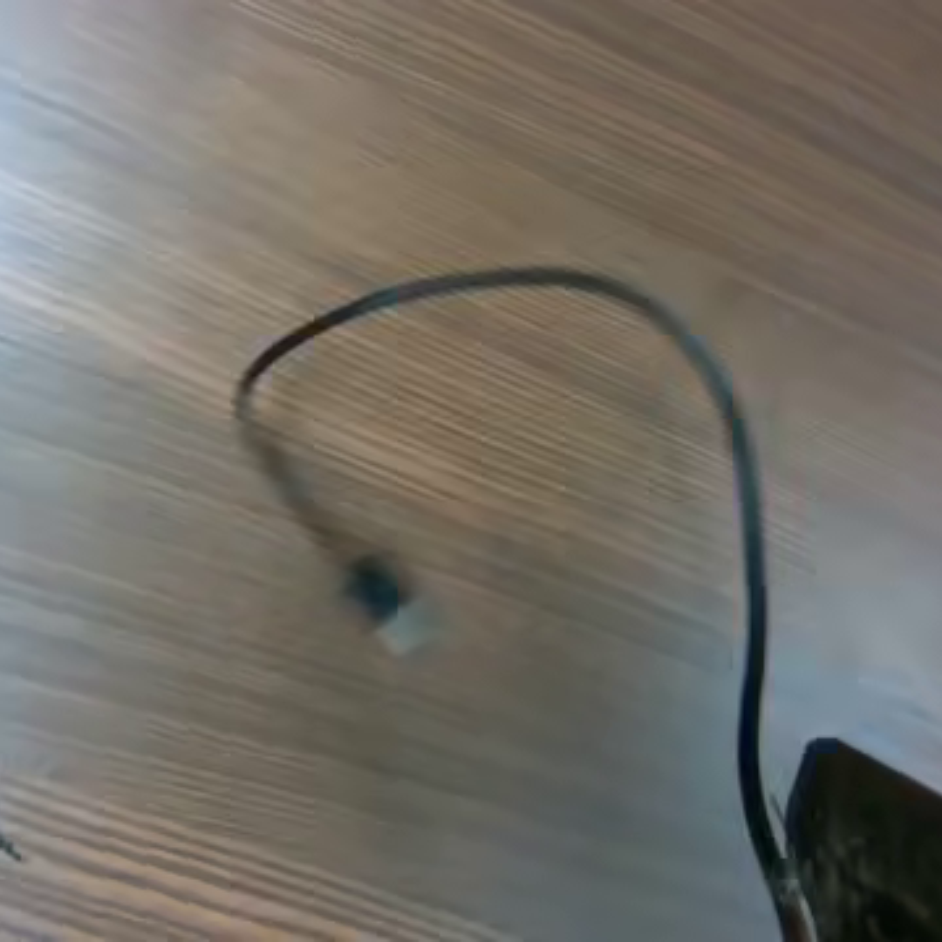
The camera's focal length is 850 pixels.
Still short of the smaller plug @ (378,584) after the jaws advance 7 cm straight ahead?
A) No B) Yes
B
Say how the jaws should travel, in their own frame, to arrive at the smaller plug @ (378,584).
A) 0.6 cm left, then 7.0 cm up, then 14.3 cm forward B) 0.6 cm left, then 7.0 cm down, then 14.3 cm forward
B
